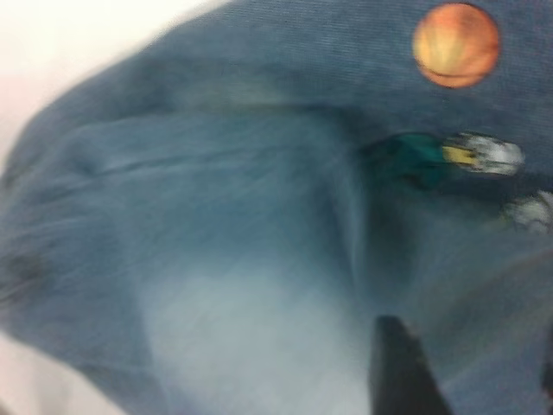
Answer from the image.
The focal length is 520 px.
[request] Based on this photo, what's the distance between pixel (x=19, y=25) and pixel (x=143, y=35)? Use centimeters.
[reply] It's about 15.2 cm.
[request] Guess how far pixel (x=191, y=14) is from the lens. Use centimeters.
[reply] Estimated at 26.7 cm.
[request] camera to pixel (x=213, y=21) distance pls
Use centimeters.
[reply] Somewhere near 25.9 cm.
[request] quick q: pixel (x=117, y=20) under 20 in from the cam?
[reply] Yes.
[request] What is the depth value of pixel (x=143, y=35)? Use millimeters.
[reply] That's 294 mm.
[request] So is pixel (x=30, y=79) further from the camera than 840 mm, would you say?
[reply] No.
